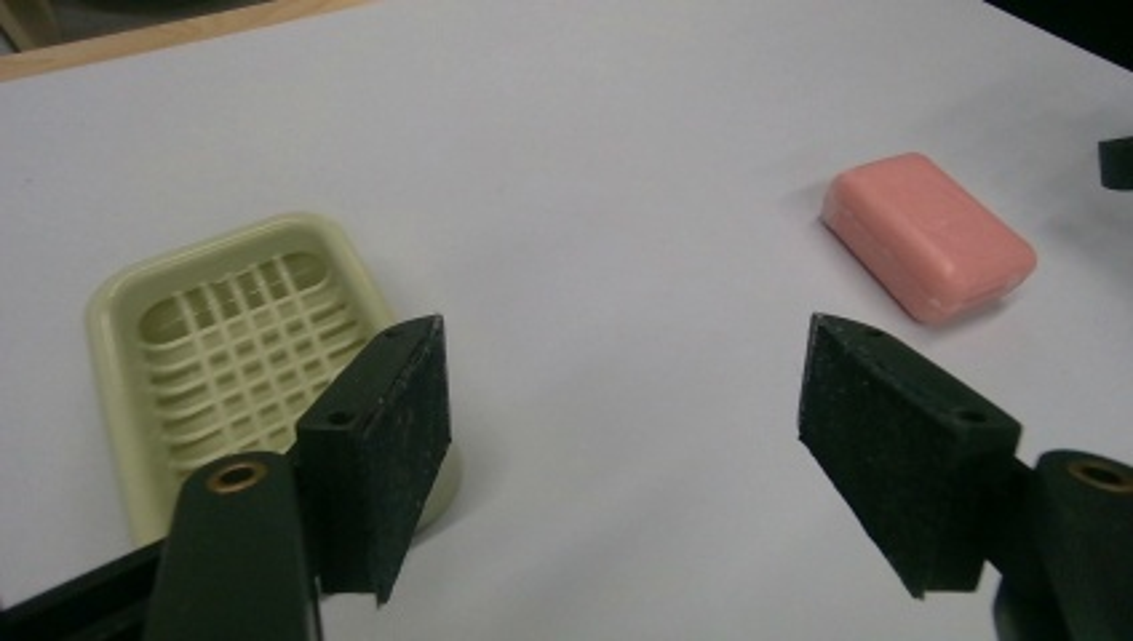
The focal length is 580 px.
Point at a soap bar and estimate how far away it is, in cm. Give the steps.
Position in the image: (931, 233)
Edges: (856, 167), (990, 301)
Size in the image = √((990 - 856)² + (301 - 167)²) = 190 px
Actual size ≈ 7.8 cm
Distance = focal length · actual size / size in the image = 580 · 7.8 / 190 = 23.8 cm
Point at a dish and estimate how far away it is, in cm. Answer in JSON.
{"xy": [199, 348], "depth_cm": 19.8}
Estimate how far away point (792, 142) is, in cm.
31.3
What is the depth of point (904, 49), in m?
0.38
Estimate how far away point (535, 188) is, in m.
0.28
